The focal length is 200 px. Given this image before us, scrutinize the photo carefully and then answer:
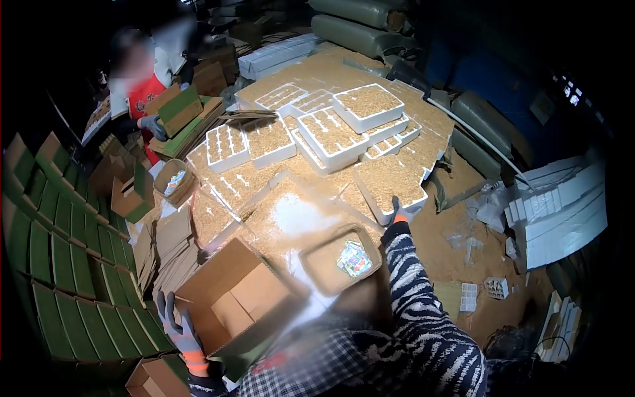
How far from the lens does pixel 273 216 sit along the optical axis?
0.804 metres

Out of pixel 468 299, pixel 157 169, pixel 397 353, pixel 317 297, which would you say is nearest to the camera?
pixel 397 353

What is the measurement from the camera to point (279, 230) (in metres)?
0.774

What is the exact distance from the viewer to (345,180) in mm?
785

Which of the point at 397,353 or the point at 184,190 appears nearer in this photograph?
the point at 397,353

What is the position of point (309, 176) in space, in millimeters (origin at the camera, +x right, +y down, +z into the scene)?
(-7, -62, 782)

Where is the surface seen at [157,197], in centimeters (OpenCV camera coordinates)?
(-83.1, 2.8, 87.3)

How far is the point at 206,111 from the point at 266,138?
47.2cm

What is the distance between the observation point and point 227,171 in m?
0.839

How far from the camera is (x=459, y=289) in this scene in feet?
3.747

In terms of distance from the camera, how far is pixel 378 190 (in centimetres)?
63.6

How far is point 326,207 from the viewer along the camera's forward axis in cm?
78.0

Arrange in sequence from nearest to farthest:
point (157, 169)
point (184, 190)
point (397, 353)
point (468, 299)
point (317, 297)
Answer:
1. point (397, 353)
2. point (317, 297)
3. point (184, 190)
4. point (157, 169)
5. point (468, 299)

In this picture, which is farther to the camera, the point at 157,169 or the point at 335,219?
the point at 157,169

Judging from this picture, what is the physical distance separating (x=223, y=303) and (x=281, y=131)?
0.687 meters

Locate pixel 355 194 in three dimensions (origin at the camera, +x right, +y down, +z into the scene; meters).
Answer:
(0.164, 0.006, 0.749)

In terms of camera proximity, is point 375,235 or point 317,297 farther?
point 375,235

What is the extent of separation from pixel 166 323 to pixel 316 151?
70.7 cm

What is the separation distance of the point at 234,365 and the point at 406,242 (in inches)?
25.58

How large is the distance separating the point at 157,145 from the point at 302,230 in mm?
930

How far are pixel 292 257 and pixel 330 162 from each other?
1.213ft

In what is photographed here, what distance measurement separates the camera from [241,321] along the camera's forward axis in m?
0.468

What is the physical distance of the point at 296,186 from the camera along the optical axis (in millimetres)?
867
